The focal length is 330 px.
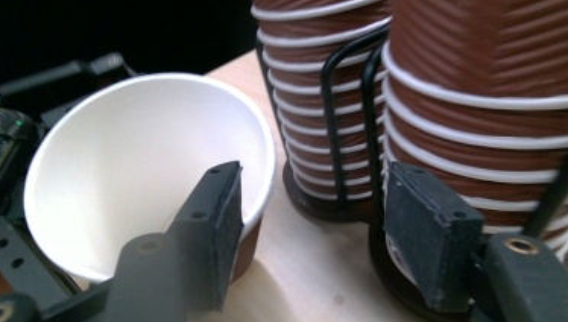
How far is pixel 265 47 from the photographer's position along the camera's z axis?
205mm

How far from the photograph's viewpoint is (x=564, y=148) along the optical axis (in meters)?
0.10

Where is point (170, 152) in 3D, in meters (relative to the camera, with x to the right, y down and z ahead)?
(-0.058, -0.004, 0.171)

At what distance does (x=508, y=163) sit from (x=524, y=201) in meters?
0.02

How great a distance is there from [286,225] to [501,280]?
0.20 metres

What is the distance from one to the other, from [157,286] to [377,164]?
14.0cm

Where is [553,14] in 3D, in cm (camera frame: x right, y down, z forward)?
(6.6, -3.6, 8.0)

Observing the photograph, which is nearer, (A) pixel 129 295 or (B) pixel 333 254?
(A) pixel 129 295

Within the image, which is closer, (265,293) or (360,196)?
(265,293)

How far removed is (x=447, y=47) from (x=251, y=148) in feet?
0.28

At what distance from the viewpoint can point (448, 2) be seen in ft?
0.31

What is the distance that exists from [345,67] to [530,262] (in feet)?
0.45

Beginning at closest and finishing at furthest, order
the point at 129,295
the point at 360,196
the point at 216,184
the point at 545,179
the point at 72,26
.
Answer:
the point at 129,295 → the point at 216,184 → the point at 545,179 → the point at 360,196 → the point at 72,26

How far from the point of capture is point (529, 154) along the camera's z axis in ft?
0.34

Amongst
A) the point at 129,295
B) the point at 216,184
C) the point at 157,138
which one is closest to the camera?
the point at 129,295

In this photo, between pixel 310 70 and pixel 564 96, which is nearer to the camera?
pixel 564 96

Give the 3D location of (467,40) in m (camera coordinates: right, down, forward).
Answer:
(0.052, -0.035, 0.094)

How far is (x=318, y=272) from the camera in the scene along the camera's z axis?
0.699 feet

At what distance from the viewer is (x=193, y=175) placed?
0.583ft

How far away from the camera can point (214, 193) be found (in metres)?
0.08

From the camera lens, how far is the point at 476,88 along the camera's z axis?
9.8 centimetres

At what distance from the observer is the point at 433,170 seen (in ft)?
0.42

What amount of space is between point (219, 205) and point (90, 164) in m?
0.10
